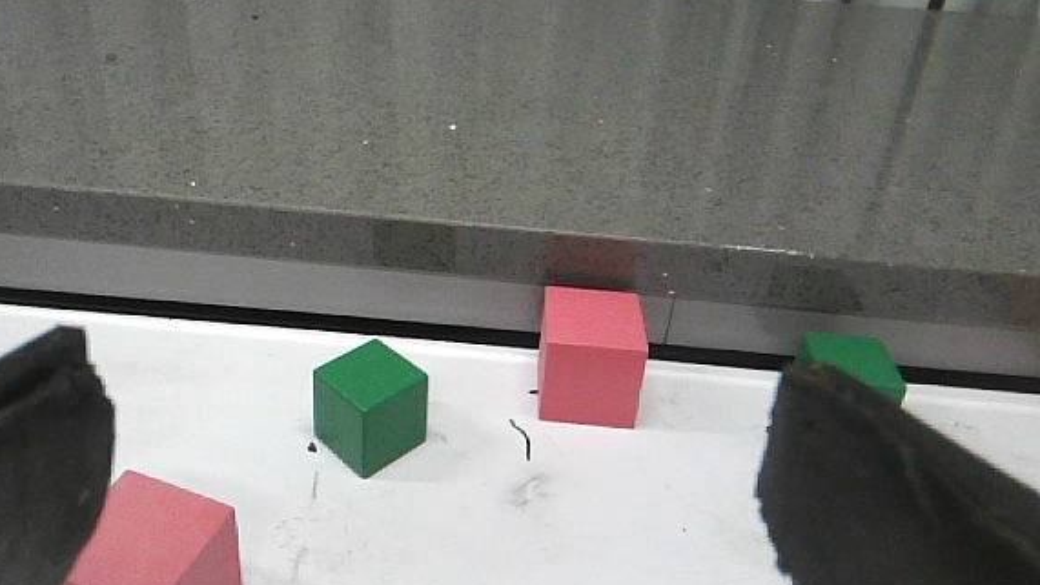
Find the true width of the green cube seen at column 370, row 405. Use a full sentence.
Edge to edge, the green cube seen at column 370, row 405 spans 76 millimetres.
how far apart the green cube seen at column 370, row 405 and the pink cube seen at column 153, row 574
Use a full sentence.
A straight line from the green cube seen at column 370, row 405 to the pink cube seen at column 153, row 574 would be 144 millimetres long.
